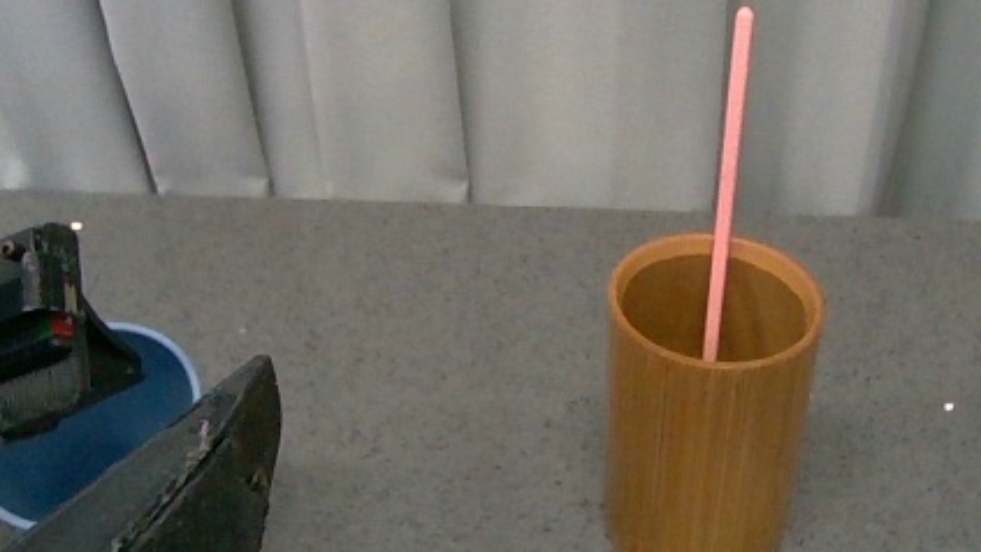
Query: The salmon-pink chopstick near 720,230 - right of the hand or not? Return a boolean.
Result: true
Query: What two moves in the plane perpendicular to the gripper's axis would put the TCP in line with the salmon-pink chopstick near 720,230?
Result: 5.5 cm right, 13.9 cm down
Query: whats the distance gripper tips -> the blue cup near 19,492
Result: 31.4 cm
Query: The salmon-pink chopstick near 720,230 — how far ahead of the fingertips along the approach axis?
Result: 23.9 cm
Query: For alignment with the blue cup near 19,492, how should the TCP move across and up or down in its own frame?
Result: 20.2 cm left, 19.1 cm down
